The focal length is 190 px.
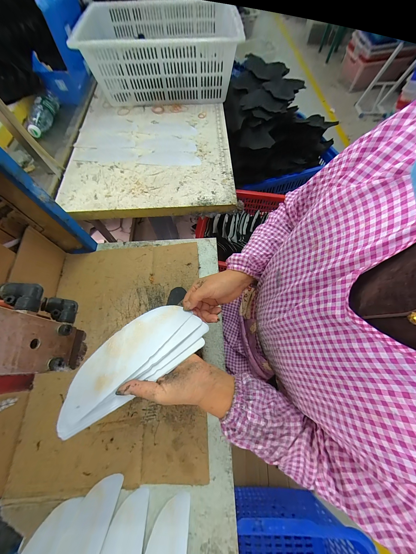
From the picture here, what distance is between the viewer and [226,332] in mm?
588

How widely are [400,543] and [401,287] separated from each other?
234mm

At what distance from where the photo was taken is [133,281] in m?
0.519

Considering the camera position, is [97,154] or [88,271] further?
[97,154]

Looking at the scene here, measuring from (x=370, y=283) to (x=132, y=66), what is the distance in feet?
2.837

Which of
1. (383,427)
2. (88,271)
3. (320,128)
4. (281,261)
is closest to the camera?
(383,427)

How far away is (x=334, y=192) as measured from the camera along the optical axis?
0.716ft

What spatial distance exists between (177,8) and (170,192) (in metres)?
0.376

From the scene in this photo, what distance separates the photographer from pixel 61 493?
1.158 feet

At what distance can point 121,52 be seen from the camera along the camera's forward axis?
0.545m

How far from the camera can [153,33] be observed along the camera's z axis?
24.10 inches

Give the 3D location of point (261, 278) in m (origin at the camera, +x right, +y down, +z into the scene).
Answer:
(0.103, 0.003, 0.364)

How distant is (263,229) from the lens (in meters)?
0.390

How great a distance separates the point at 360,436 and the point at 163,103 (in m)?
1.048

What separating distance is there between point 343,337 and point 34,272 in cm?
65.2

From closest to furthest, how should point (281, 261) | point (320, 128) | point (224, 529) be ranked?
point (281, 261) < point (224, 529) < point (320, 128)

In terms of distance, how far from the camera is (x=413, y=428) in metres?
0.146

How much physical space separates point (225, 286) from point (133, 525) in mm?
448

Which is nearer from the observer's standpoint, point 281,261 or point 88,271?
point 281,261

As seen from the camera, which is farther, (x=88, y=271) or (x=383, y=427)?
(x=88, y=271)

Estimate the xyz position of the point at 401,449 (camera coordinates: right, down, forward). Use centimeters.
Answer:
(15.5, 13.8, 15.1)

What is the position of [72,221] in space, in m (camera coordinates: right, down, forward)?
(-0.343, -0.141, 0.476)

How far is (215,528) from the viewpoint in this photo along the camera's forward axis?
1.096 ft
